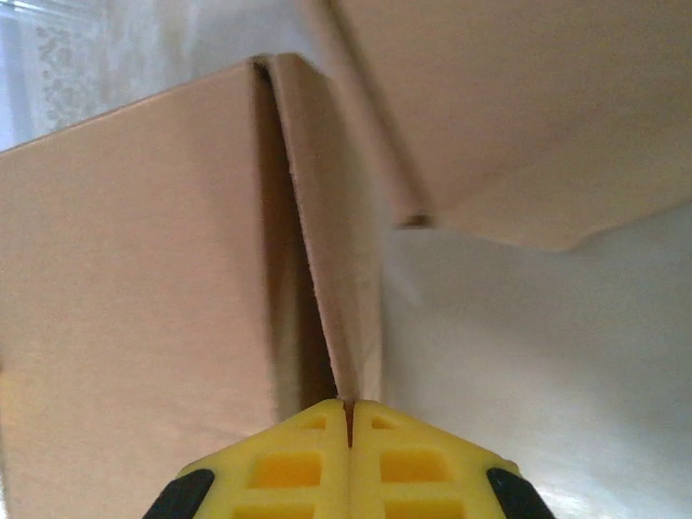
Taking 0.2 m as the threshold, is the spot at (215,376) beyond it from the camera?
No
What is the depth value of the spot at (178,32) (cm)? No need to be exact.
22 cm
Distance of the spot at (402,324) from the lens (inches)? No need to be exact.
5 in
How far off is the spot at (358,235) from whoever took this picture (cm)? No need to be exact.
12 cm
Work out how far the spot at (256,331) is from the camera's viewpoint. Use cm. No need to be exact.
10 cm
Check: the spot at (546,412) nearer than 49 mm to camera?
No
